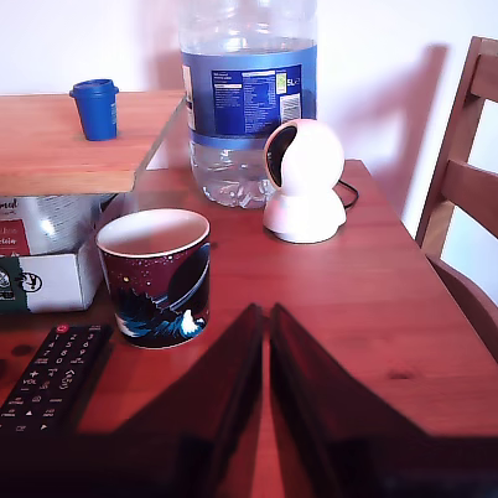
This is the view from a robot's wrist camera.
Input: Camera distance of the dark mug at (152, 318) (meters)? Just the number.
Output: 0.416
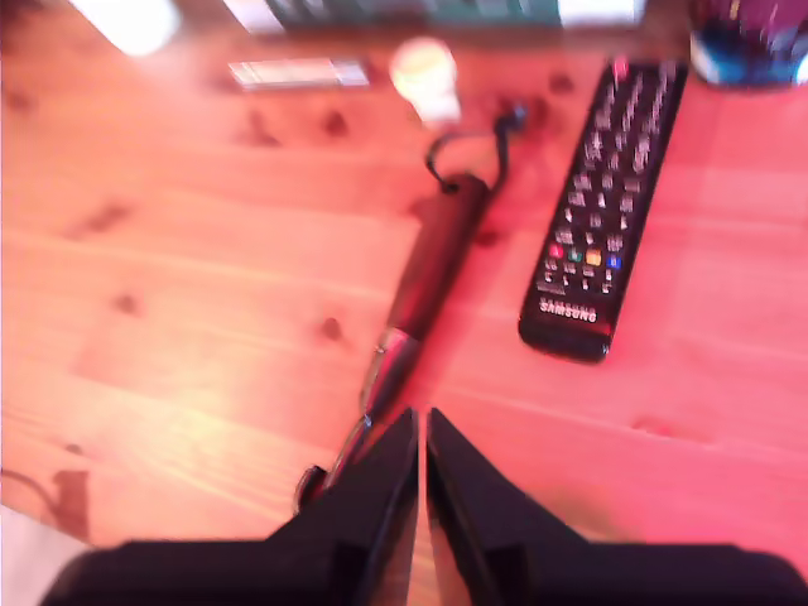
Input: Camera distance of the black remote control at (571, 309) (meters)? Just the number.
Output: 0.274
